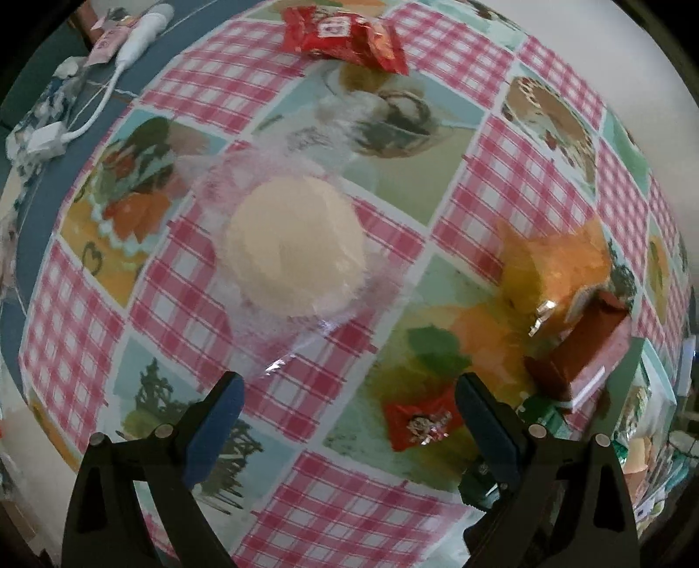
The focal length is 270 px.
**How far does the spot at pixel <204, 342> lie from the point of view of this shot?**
4.7 in

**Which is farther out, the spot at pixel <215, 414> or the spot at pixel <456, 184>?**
The spot at pixel <456, 184>

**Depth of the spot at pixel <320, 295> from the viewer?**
3.9 in

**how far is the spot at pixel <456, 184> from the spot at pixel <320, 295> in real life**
4.0 in

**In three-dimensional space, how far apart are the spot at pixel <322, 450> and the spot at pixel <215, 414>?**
2.6 in

